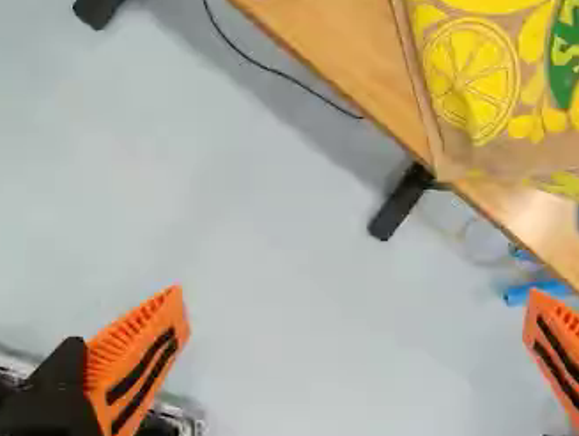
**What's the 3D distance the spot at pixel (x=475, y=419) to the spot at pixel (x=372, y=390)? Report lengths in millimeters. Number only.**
378

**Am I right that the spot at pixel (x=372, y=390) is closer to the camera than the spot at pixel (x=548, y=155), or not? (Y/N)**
N

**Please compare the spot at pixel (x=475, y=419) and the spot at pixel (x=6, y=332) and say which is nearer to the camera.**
spot at pixel (x=6, y=332)

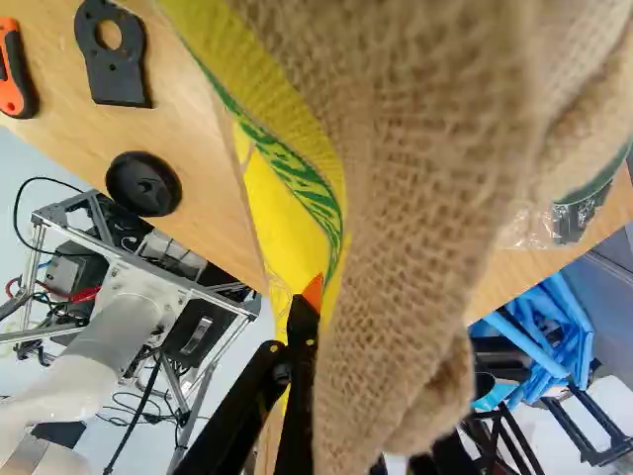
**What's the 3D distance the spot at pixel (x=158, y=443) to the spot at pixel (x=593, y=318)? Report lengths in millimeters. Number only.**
3229

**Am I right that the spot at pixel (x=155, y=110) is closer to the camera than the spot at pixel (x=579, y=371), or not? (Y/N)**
Y

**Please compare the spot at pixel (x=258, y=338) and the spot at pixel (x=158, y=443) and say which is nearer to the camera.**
spot at pixel (x=258, y=338)

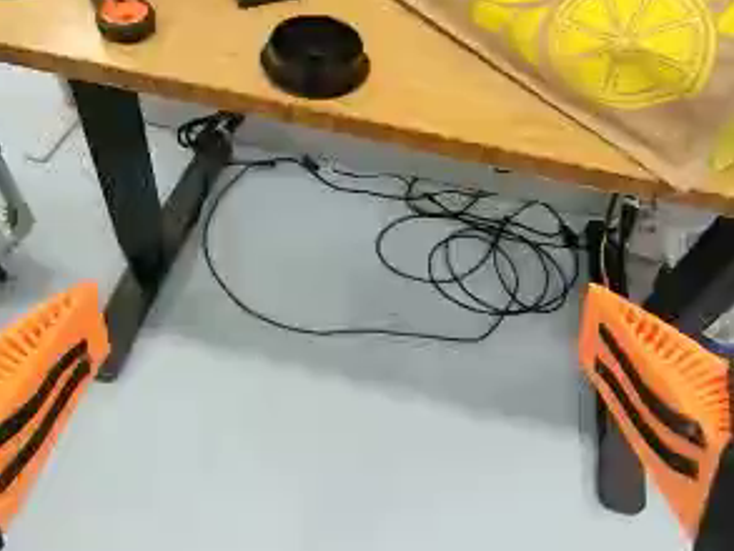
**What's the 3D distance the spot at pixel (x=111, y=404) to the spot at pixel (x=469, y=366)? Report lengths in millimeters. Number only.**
605

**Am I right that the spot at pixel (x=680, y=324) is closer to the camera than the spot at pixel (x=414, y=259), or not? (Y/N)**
Y

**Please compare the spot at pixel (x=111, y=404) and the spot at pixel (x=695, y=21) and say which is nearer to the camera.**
spot at pixel (x=695, y=21)

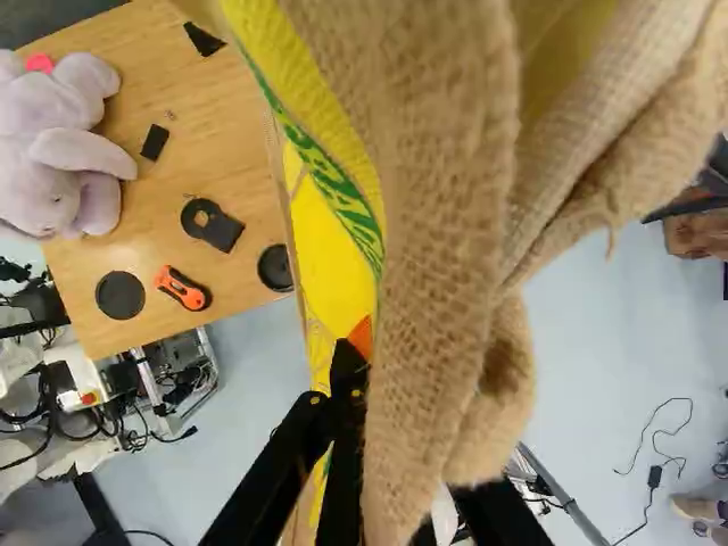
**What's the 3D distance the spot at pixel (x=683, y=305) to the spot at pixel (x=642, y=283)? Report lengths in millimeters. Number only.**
268

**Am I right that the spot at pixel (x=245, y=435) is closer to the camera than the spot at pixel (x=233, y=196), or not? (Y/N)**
N

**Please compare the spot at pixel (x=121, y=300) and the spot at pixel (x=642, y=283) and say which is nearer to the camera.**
spot at pixel (x=121, y=300)

